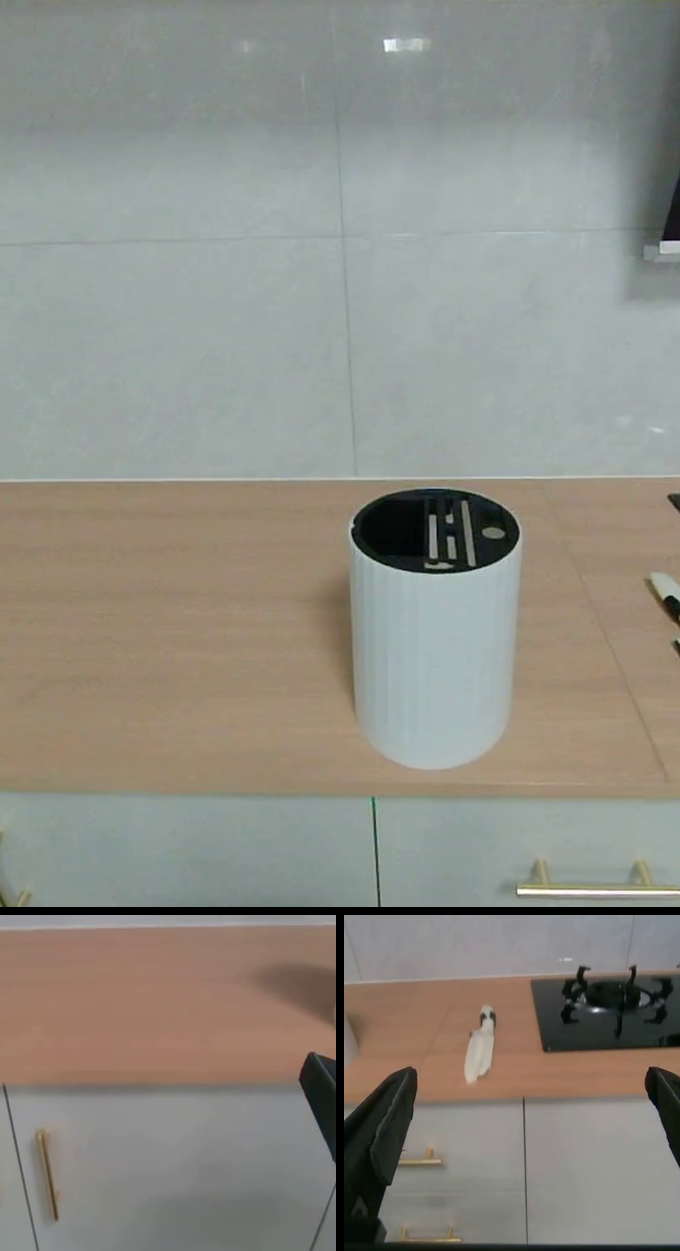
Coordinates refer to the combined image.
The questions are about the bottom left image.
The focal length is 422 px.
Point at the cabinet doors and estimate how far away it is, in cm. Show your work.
Pixel: (155, 1176)
Opposite edges: (36, 1197), (327, 1195)
Size in the image = √((327 − 36)² + (1197 − 1195)²) = 291 px
Actual size ≈ 38.4 cm
Depth = focal length × actual size / size in the image = 422 × 38.4 / 291 = 55.7 cm
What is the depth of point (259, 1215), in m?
0.574
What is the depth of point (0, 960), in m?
0.724
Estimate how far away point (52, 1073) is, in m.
0.417
